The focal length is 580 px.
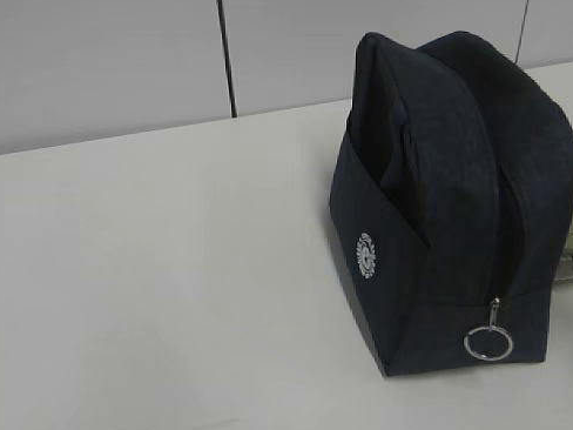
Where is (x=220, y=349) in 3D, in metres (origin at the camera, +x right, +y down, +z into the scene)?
(-0.050, 0.102, 0.440)

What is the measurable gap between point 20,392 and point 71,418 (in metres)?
0.047

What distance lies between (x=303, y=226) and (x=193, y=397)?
205 mm

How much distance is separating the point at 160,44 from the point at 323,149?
21.4cm

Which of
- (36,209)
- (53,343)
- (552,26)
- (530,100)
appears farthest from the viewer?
(552,26)

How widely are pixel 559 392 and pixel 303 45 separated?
466 mm

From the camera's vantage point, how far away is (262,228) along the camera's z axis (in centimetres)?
55.3

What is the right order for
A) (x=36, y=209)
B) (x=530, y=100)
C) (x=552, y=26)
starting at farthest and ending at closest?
(x=552, y=26) > (x=36, y=209) > (x=530, y=100)

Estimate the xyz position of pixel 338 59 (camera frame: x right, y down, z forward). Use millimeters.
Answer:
(64, -191, 711)

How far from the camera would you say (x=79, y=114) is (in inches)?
26.39

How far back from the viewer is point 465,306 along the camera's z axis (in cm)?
36.6

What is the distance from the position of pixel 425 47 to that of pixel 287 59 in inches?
10.75

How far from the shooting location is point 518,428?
378 mm

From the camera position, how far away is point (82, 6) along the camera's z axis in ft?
1.964

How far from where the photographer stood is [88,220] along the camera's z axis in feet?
1.876

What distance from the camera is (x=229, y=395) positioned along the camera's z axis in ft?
1.337

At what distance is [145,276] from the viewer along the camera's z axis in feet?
1.662

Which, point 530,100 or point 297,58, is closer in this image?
point 530,100

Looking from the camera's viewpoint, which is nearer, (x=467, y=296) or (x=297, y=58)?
(x=467, y=296)

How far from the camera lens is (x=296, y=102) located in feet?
2.410

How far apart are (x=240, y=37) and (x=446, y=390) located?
0.444 meters

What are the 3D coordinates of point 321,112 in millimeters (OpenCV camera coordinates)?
(44, -131, 736)
